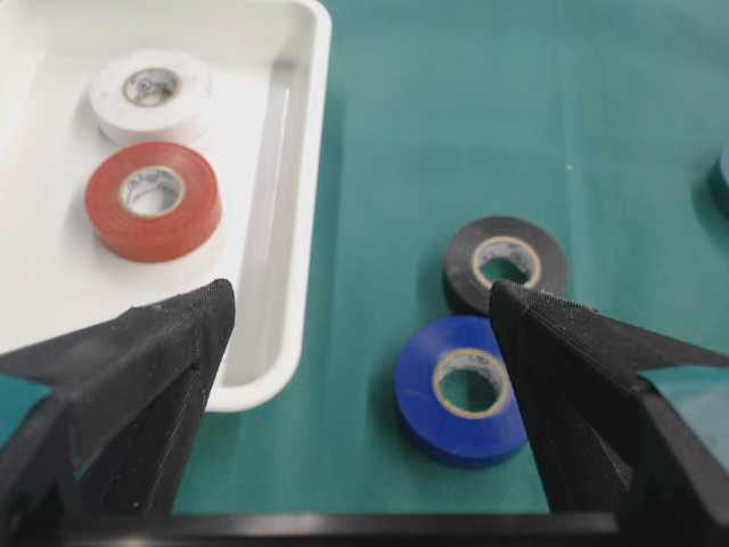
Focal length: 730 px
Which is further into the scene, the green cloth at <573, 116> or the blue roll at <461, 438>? the green cloth
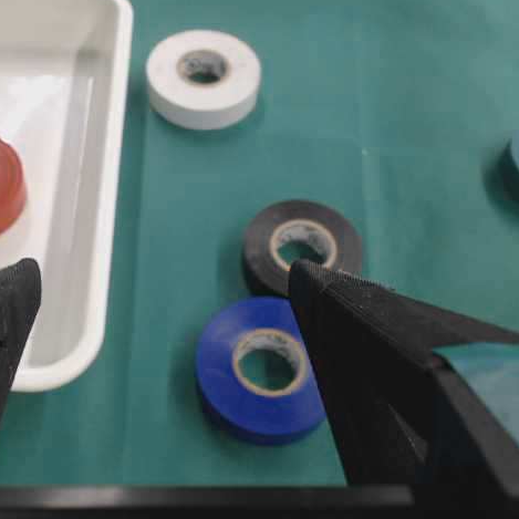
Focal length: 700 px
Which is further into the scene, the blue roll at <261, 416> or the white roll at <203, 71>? the white roll
